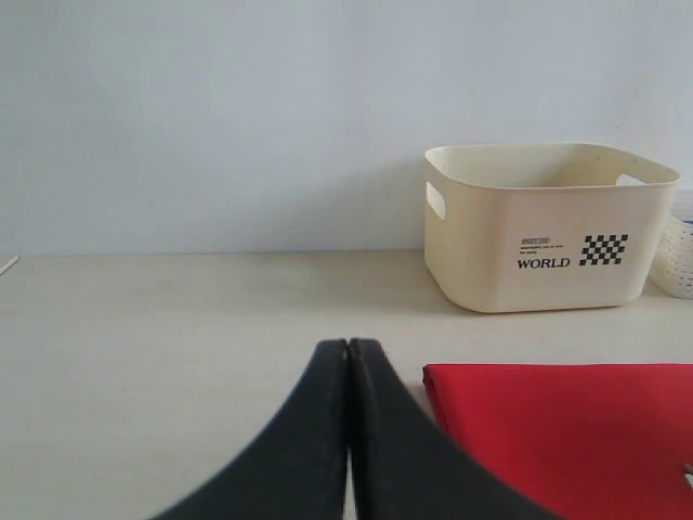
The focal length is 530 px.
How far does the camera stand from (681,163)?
0.70 meters

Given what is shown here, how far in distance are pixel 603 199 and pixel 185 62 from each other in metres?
0.46

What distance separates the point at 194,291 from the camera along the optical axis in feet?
2.01

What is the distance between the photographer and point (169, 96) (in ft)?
2.04

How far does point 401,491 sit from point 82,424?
1.410ft

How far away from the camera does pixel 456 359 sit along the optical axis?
1.632ft

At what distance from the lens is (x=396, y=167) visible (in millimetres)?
674

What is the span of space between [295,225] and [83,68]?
0.990ft

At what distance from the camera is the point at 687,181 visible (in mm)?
711

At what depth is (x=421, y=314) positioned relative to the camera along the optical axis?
57.0 cm

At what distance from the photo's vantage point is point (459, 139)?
665mm

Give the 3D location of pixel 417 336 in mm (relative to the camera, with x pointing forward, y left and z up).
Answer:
(530, -73, -100)

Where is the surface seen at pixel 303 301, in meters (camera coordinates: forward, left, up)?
(0.594, 0.046, -0.073)

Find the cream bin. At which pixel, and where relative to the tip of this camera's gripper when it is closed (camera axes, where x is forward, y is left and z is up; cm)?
(547, 232), offset (40.1, -19.6, 3.5)

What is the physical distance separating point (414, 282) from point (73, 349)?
14.50 inches

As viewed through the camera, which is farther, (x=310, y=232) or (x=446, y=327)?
(x=310, y=232)

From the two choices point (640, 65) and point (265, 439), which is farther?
point (640, 65)

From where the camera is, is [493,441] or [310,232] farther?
[310,232]
